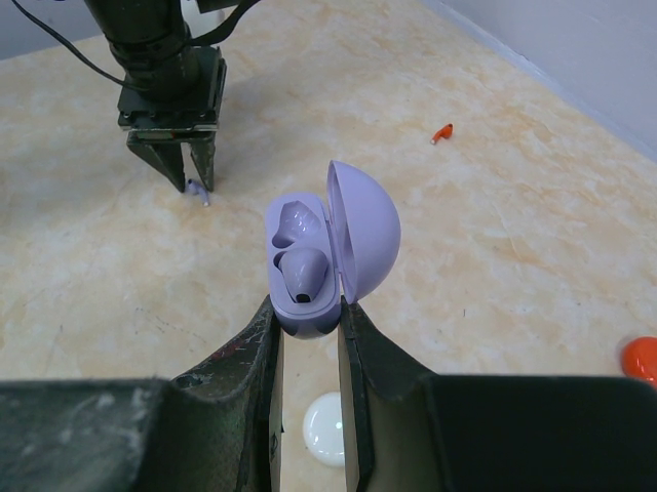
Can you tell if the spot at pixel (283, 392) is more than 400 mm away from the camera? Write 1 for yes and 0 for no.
0
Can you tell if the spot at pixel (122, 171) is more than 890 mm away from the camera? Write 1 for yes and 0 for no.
0
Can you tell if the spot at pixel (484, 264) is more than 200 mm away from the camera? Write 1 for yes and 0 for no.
1
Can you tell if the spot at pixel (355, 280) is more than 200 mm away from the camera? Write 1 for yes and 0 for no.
0
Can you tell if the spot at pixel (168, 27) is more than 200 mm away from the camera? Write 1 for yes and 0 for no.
1
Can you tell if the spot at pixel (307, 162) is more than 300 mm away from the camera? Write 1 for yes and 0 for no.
1
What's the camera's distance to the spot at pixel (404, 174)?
440 mm.
